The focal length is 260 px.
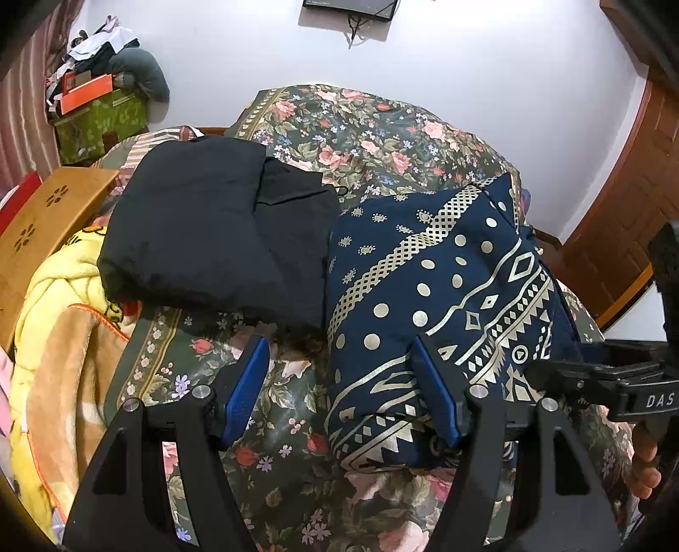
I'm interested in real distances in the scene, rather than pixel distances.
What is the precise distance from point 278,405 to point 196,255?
5.43 inches

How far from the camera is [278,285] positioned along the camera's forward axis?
0.575 feet

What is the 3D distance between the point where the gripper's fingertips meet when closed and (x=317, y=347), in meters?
0.11

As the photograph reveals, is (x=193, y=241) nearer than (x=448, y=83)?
Yes

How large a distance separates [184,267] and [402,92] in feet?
4.30

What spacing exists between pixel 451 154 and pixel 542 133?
128.9cm

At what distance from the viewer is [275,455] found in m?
0.15

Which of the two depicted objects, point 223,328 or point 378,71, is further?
point 378,71

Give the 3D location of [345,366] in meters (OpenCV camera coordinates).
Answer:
(0.003, 0.045, 0.122)

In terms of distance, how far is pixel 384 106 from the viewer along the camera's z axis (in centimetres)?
51.0

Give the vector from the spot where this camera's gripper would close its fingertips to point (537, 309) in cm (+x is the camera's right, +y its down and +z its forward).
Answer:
(12.8, -1.3, 0.1)

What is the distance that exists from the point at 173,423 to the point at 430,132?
633mm

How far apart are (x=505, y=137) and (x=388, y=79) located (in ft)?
2.50

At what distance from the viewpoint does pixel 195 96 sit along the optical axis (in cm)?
97.8

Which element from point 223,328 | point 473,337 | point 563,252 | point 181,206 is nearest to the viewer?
point 473,337

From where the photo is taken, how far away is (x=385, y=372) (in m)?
0.11

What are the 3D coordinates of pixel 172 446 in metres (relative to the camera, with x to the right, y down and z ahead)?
(-0.142, 0.146, 0.150)

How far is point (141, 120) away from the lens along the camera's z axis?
3.042 ft

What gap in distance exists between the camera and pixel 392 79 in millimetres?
981

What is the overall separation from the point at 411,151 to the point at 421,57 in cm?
89.0

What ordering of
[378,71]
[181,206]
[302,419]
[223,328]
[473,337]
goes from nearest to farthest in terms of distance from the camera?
[473,337] → [302,419] → [181,206] → [223,328] → [378,71]

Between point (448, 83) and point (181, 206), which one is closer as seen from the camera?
point (181, 206)

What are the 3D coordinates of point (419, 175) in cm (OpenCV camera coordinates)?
(16.2, -20.2, 48.4)

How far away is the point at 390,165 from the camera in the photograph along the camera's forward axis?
47.3 cm

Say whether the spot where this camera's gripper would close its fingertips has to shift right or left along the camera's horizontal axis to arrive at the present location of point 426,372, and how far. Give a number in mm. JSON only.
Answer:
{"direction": "right", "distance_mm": 34}

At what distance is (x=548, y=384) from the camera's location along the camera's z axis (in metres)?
0.10

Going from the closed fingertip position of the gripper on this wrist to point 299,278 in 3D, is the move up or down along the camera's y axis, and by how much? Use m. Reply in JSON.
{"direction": "up", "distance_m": 0.032}
